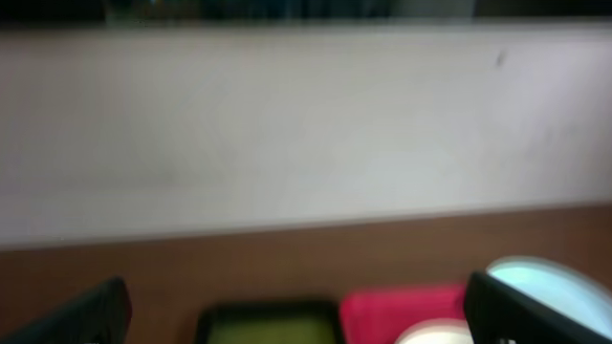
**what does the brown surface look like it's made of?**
it looks like wood, though the blur makes it hard to be sure.

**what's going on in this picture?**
it's a blurry view of a brown surface in front of a pale wall, with a dark-edged greenish item, something pinkish red and some pale round shapes along the bottom, and dark gripper fingers at the lower corners.

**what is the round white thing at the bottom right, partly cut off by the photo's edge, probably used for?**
probably holding food

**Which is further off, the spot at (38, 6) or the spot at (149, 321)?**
spot at (38, 6)

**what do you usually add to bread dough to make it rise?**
yeast

